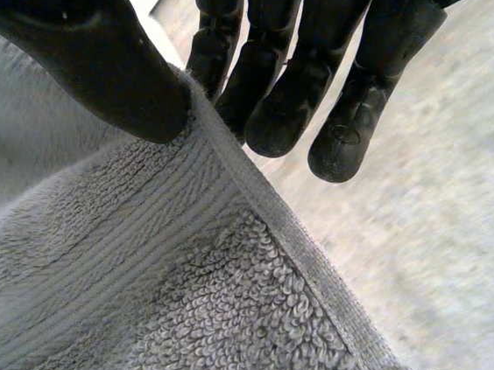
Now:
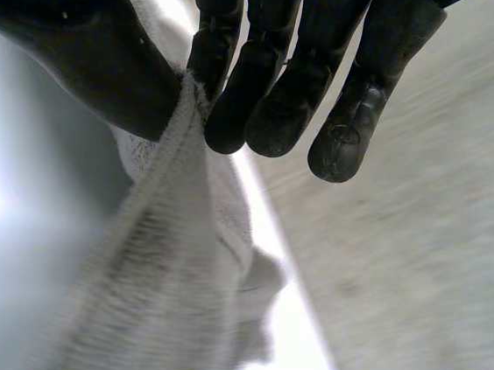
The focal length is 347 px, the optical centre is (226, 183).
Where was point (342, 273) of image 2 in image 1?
[318, 233]
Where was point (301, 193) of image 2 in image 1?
[279, 175]
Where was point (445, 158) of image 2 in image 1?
[381, 132]
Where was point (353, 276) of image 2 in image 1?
[326, 234]
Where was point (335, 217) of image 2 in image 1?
[307, 190]
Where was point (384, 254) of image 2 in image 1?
[346, 214]
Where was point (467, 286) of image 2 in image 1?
[407, 228]
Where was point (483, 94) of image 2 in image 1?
[403, 76]
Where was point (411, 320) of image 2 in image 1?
[372, 260]
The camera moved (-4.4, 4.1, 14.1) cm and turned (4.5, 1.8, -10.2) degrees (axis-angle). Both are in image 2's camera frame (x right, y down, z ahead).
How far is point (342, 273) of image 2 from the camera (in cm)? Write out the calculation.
Match in image 1: (318, 233)
Lens distortion: small
Without the rotation = (318, 233) rotated by (-4.5, -1.8, 10.2) degrees = (295, 275)
Shift in x = 295 - 342 = -47 px
Pixels from centre = 295 - 226 = 69 px
Depth = (focal length * move right - pixels from centre * move ahead) / shift = (347 * (-4.4) - 69 * 14.1) / (-47) = (-1526.8 - 972.9) / (-47) = -2499.7 / (-47) = 53.2 cm
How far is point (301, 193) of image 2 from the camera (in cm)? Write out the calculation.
Match in image 1: (279, 175)
Lens distortion: small
Without the rotation = (279, 175) rotated by (-4.5, -1.8, 10.2) degrees = (266, 211)
Shift in x = 266 - 301 = -35 px
Pixels from centre = 266 - 226 = 40 px
Depth = (focal length * move right - pixels from centre * move ahead) / shift = (347 * (-4.4) - 40 * 14.1) / (-35) = (-1526.8 - 564) / (-35) = -2090.8 / (-35) = 59.7 cm
